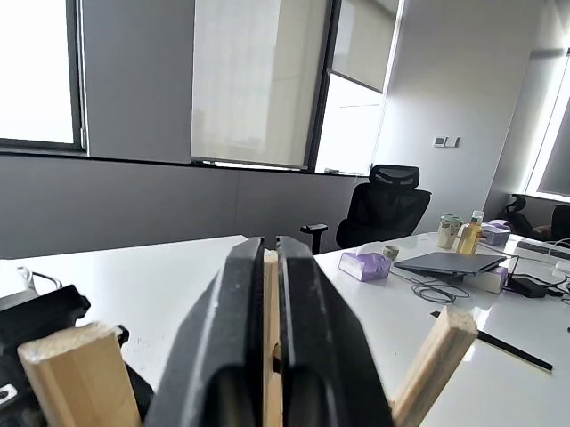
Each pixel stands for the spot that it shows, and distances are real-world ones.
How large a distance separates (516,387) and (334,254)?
0.579 m

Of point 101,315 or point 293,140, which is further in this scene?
point 293,140

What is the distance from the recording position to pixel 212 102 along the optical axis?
5.114 ft

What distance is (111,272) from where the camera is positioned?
2.193 feet

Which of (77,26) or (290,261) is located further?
(77,26)

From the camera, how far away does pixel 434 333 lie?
11.8 cm

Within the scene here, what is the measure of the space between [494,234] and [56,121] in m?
2.117

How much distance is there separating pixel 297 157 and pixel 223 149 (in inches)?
24.65

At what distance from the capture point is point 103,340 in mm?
149

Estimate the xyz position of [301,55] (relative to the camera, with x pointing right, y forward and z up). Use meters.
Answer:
(0.171, 1.840, 1.177)

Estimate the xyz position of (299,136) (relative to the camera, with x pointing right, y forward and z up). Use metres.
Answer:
(0.173, 2.015, 0.690)

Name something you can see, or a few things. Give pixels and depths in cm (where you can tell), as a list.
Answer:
- black chair (385, 204)
- tissue box (363, 264): 78.4 cm

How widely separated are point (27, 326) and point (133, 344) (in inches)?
12.34

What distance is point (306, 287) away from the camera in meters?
0.067

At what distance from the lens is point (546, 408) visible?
1.347ft

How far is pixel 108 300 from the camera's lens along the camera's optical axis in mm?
561

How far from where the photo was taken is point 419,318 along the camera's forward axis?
0.630 m

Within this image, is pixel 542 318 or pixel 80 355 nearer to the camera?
pixel 80 355
